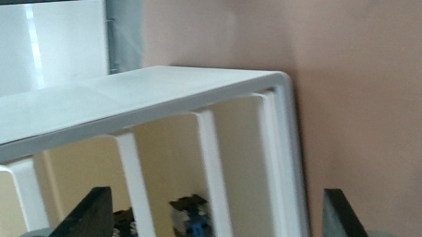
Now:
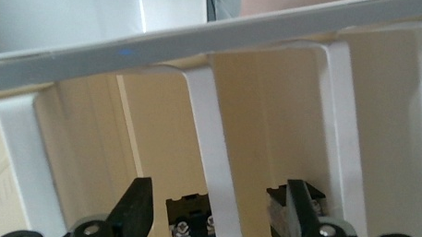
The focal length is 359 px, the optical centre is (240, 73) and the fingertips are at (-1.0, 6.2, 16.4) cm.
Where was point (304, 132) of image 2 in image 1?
[191, 162]
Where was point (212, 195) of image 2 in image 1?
[134, 208]
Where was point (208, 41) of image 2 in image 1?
[129, 120]
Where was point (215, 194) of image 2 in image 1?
[136, 208]
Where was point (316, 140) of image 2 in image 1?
[198, 167]
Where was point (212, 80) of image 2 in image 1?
[133, 140]
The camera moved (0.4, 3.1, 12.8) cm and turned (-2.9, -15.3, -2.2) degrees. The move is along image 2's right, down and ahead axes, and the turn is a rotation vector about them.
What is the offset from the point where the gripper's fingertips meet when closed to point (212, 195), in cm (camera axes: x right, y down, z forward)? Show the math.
In image 1: (134, 208)
Lens distortion: small
Corrected for the turn = (134, 208) rotated by (2.9, 15.3, 2.2) degrees = (229, 180)
Shift in x = 229 - 212 = 17 px
Pixels from centre = 229 - 240 = -11 px
Depth = (focal length · move right - pixels from centre · move ahead) / shift = (359 · 0.4 - (-11) · 12.8) / 17 = (143.6 - (-140.8)) / 17 = 284.4 / 17 = 16.7 cm
Right of the camera = (x - centre x) · depth / focal length = (212 - 240) · 16.7 / 359 = -1.3 cm
Down from the camera = (y - centre y) · depth / focal length = (195 - 73) · 16.7 / 359 = 5.7 cm
Offset = (right, down, depth) - fingertips = (-1.3, 5.7, 16.7) - (-1.0, 6.2, 16.4) = (-0.3, -0.5, 0.3) cm
Would closing now pinch that exact spot? yes
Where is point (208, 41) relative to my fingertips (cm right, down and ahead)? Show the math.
In image 1: (129, 120)
Lens distortion: small
Corrected for the turn = (129, 120) rotated by (2.9, 15.3, 2.2) degrees = (227, 98)
Shift in y = 98 - 41 = 57 px
Pixels from centre = 98 - 73 = 25 px
Depth = (focal length · move down - pixels from centre · move ahead) / shift = (359 · 3.1 - 25 · 12.8) / 57 = (1112.9 - 320) / 57 = 792.9 / 57 = 13.9 cm
Right of the camera = (x - centre x) · depth / focal length = (208 - 240) · 13.9 / 359 = -1.2 cm
Down from the camera = (y - centre y) · depth / focal length = (41 - 73) · 13.9 / 359 = -1.2 cm
Offset = (right, down, depth) - fingertips = (-1.2, -1.2, 13.9) - (-1.0, 6.2, 16.4) = (-0.2, -7.4, -2.5) cm
Would closing now pinch that exact spot? no
